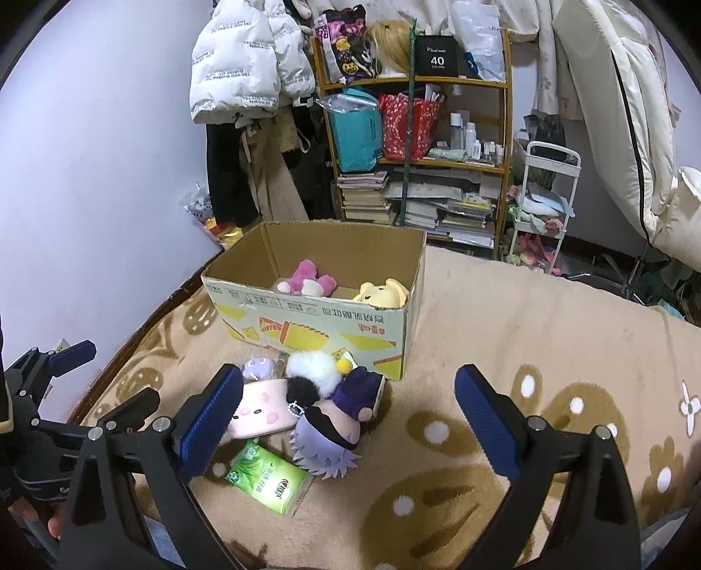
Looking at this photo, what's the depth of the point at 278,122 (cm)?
~91.3 centimetres.

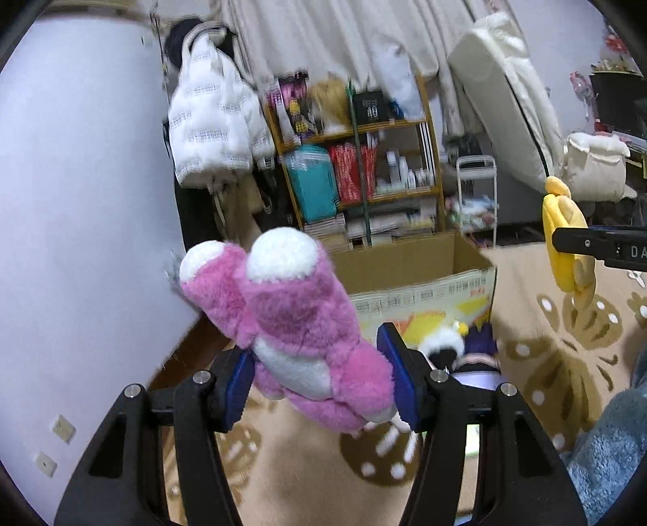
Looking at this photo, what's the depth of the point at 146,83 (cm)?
~82.3 centimetres.

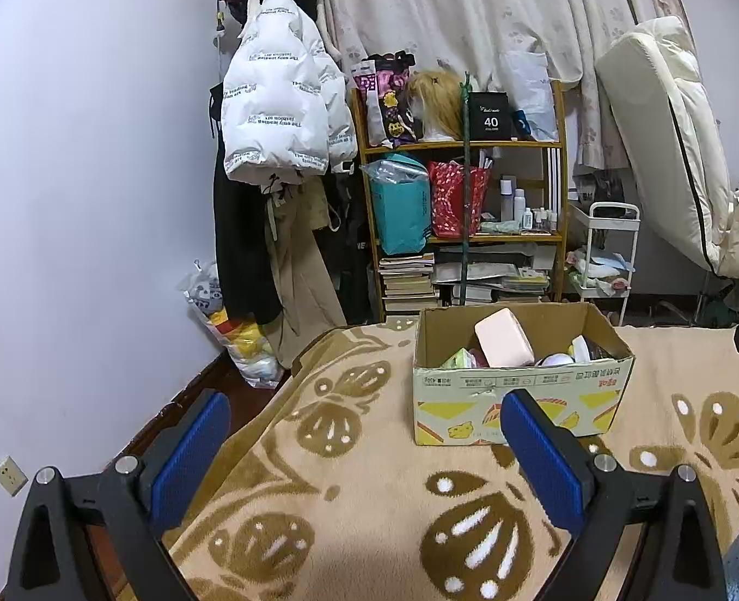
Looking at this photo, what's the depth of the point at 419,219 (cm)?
~106.4 centimetres.

